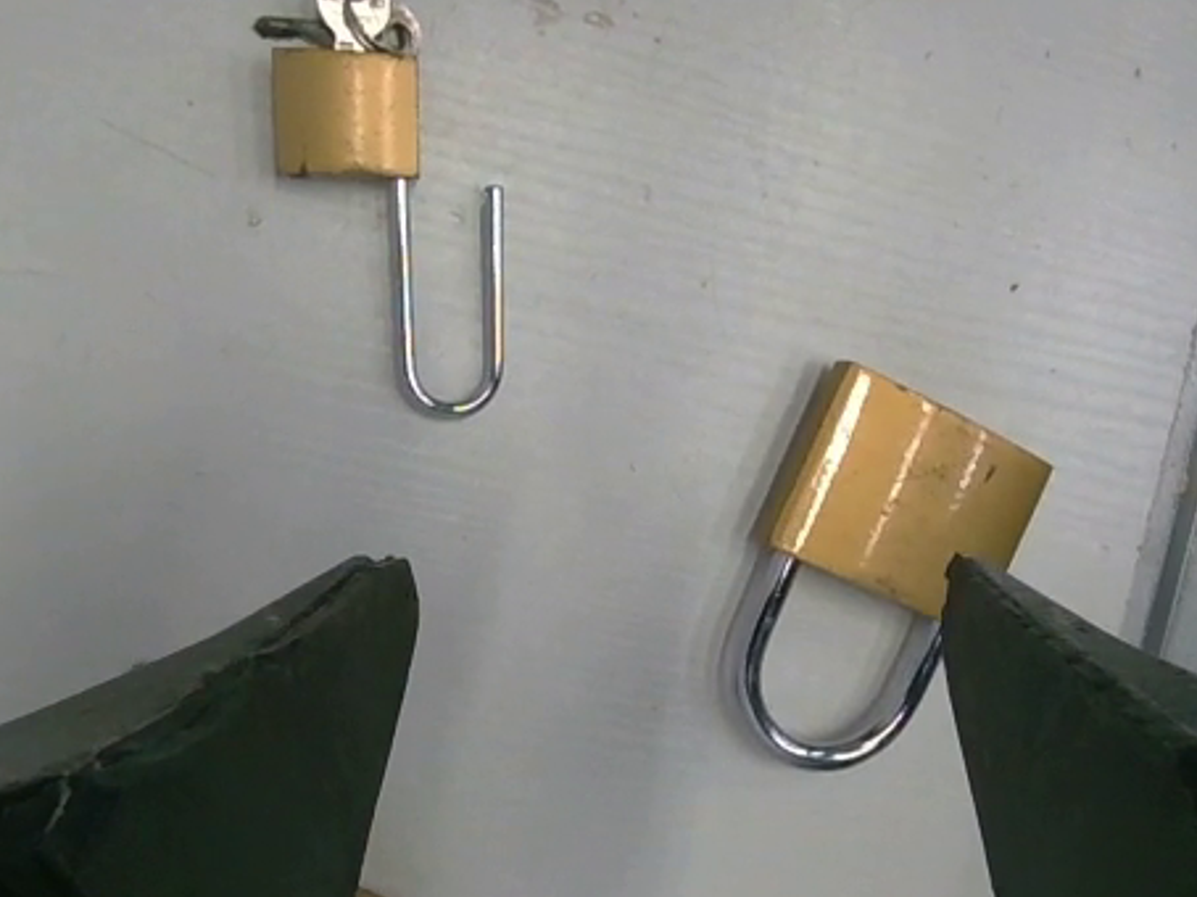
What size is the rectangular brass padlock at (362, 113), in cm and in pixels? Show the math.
Actual span ≈ 2.9 cm
Endpoints: (275, 113), (417, 113)
Apparent span = 417 - 275 = 142 px
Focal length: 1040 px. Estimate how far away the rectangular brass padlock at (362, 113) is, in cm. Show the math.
Distance = focal length × actual span / apparent span = 1040 × 2.9 / 142 = 21.2 cm
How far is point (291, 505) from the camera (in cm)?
23.4
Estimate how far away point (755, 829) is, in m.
0.274
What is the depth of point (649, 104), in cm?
24.7
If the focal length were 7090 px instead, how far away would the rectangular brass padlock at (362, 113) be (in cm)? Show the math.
Distance = focal length × actual span / apparent span = 7090 × 2.9 / 142 = 144.8 cm
